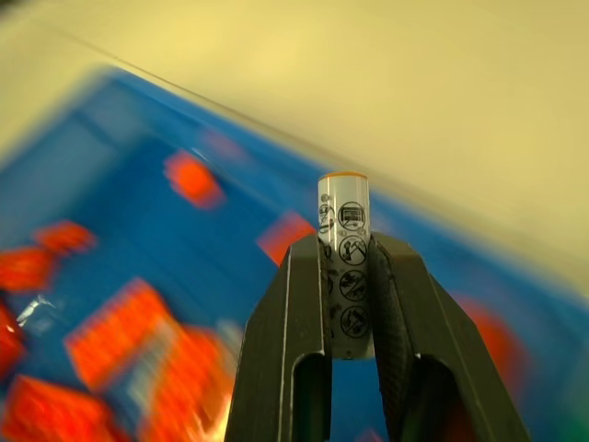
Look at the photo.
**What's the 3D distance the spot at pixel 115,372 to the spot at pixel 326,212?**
17.6 cm.

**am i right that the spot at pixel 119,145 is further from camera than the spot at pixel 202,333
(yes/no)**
Yes.

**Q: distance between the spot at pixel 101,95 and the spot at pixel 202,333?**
20.3 cm.

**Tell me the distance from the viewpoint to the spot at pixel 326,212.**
9.6 cm.

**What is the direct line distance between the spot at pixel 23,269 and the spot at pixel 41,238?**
2.5 cm.

